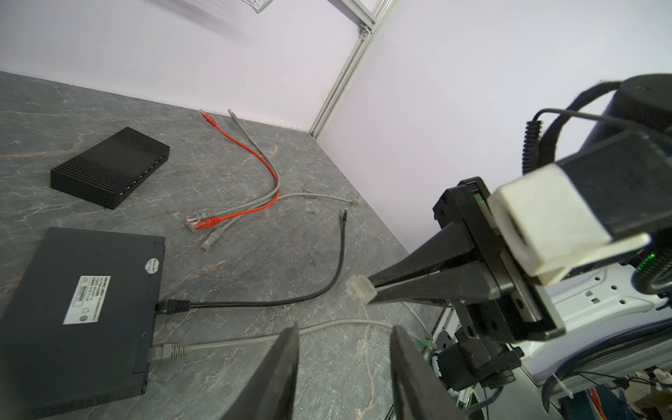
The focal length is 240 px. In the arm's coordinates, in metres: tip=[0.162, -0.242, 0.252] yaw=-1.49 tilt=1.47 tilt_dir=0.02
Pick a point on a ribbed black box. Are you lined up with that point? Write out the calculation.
Ribbed black box: pixel (101, 175)
Where the gripper would land if lowered straight down: below the picture
Gap right in the picture ≈ -0.236 m
Gap up in the picture ≈ 0.234 m
Picture right, in the arm's axes = (cos(yaw), sin(yaw)) = (cos(-1.49), sin(-1.49)) = (0.081, -0.997)
Picture up, in the arm's axes = (-sin(yaw), cos(yaw)) = (0.997, 0.081)
Move = gap right · picture right + gap up · picture up = -0.236 · (0.081, -0.997) + 0.234 · (0.997, 0.081) = (0.214, 0.254) m
New position = tip + move = (0.162, -0.242) + (0.214, 0.254) = (0.376, 0.012) m
Distance to move = √(0.214² + 0.254²) = 0.332 m
Lined up (within 0.02 m)? 0.332 ≥ 0.02, so no
